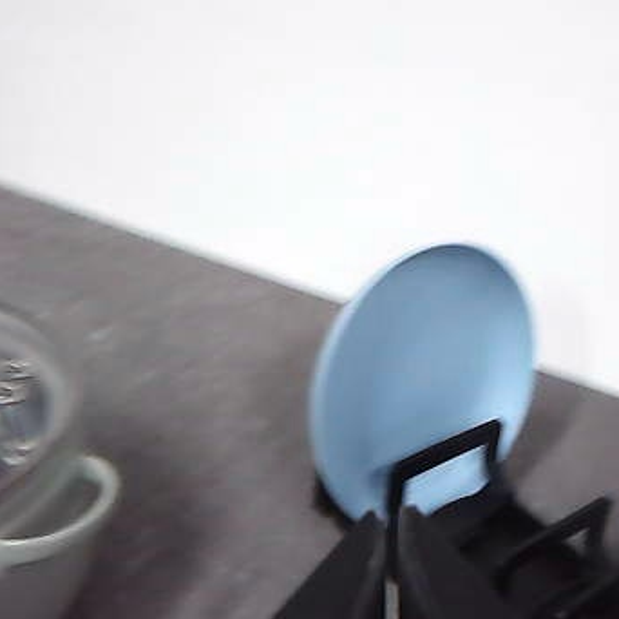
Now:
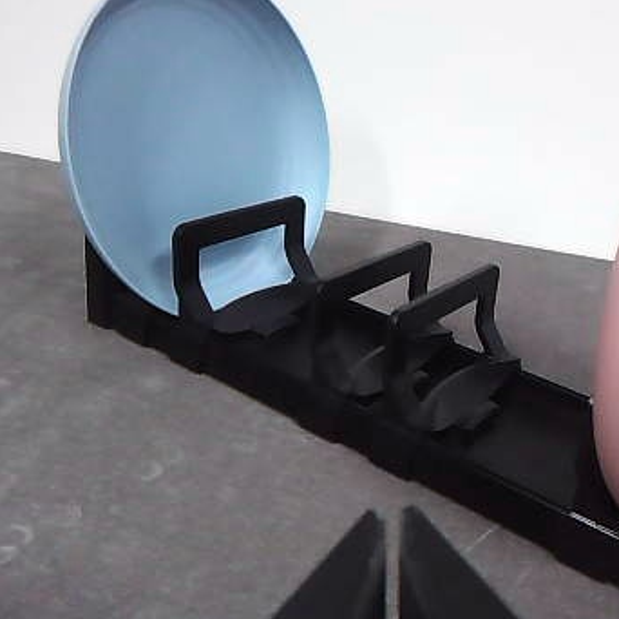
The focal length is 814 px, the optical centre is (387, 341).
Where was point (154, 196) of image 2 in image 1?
[376, 422]
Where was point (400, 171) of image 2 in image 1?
[602, 345]
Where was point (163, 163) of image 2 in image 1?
[386, 394]
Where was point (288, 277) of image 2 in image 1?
[481, 483]
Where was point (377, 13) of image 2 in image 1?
[597, 210]
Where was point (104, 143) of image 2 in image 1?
[341, 394]
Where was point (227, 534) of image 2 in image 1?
out of view
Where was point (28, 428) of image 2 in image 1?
out of view
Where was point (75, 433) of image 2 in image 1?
out of view
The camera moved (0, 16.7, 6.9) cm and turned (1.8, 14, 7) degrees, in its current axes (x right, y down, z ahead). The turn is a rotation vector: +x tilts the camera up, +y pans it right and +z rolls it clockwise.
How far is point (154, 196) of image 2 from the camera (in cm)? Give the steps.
Same point in image 1: (376, 422)
Lens distortion: small
Corrected for the turn = (376, 422) rotated by (-1.8, -14, -7) degrees = (185, 464)
Parallax in y = 464 - 196 = 268 px
Pixels from centre = 464 - 341 = 123 px
Depth = (focal length * move down - pixels from centre * move ahead) / parallax = (814 * 16.7 - 123 * 6.9) / 268 = (13593.8 - 848.7) / 268 = 12745.1 / 268 = 47.6 cm
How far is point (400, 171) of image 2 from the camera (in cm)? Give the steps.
Same point in image 1: (602, 345)
Lens distortion: small
Corrected for the turn = (602, 345) rotated by (-1.8, -14, -7) degrees = (399, 357)
Parallax in y = 357 - 171 = 186 px
Pixels from centre = 357 - 341 = 16 px
Depth = (focal length * move down - pixels from centre * move ahead) / parallax = (814 * 16.7 - 16 * 6.9) / 186 = (13593.8 - 110.4) / 186 = 13483.4 / 186 = 72.5 cm
